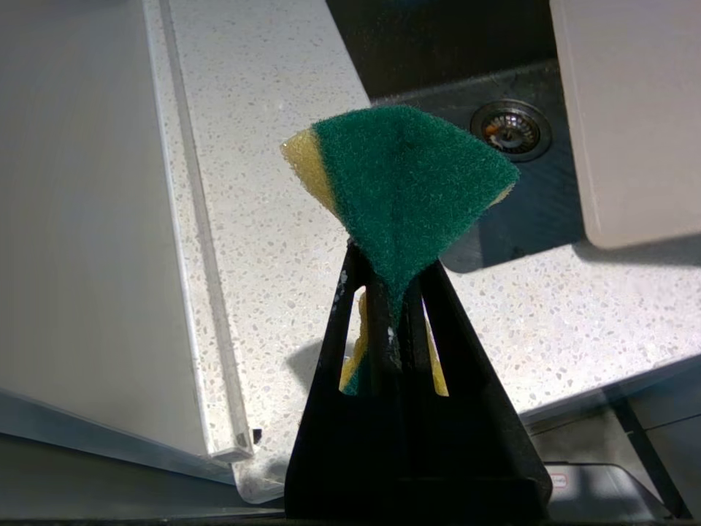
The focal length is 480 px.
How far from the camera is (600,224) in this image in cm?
31.3

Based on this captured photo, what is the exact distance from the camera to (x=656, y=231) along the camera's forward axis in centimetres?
29.2

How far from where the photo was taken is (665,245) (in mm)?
341

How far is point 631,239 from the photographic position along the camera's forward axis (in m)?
0.30

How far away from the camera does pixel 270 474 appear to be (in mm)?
281

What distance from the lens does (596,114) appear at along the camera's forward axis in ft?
1.09
